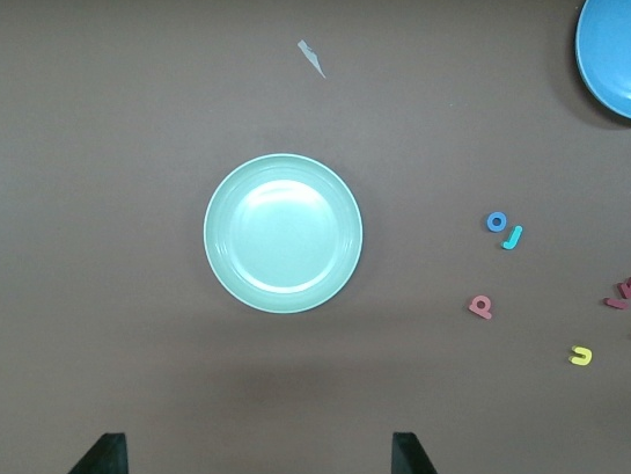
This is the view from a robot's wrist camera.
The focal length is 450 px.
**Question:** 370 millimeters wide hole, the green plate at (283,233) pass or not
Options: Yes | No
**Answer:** Yes

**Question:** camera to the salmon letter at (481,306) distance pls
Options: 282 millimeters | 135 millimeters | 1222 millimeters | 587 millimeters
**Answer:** 587 millimeters

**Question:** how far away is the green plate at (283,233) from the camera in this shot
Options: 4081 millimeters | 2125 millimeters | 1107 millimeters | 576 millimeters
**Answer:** 576 millimeters

